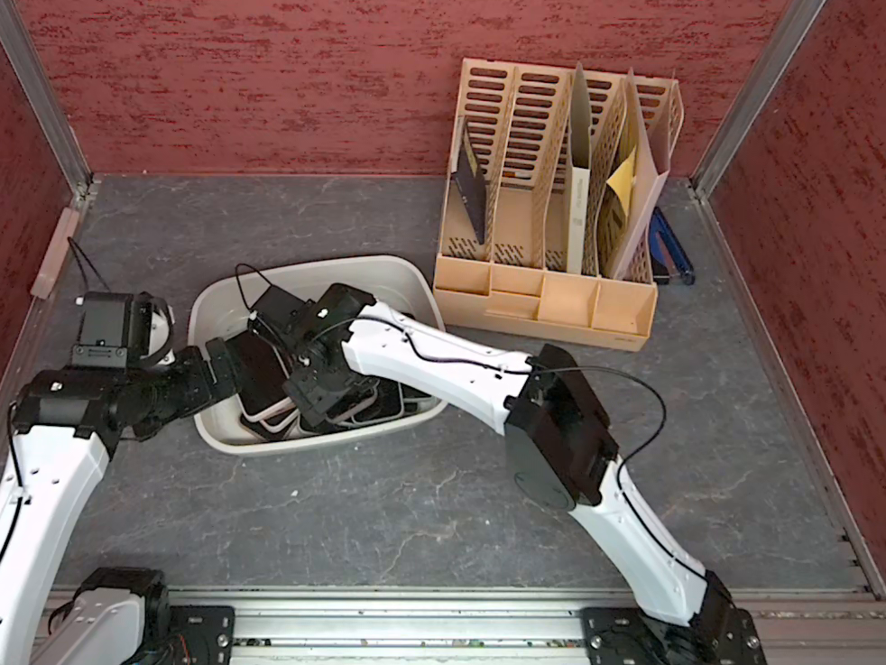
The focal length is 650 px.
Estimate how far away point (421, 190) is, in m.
1.238
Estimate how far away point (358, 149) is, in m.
1.222
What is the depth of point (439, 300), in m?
0.960
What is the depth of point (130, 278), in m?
1.088
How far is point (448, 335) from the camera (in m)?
0.618
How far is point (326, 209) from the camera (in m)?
1.207
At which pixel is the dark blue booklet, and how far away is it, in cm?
(467, 177), 112.0 cm
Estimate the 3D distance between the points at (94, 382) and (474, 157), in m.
0.771
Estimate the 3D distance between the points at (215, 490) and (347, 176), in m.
0.624
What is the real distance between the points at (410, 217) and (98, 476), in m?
0.764
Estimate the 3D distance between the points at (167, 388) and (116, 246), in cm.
53.8
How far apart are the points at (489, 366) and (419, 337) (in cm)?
7.4
